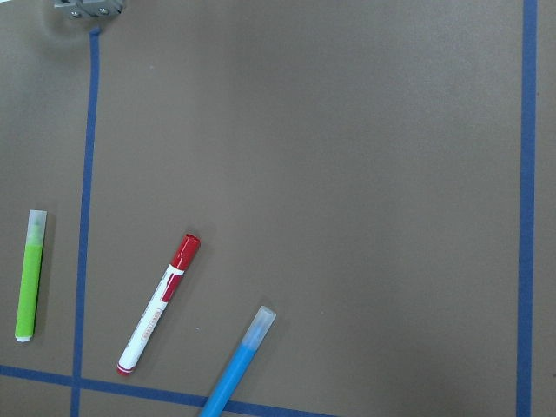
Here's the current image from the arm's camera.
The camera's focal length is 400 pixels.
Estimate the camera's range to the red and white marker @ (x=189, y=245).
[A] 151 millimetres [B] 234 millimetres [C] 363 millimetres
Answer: C
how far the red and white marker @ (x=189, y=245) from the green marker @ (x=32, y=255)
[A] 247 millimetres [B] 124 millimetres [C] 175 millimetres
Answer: C
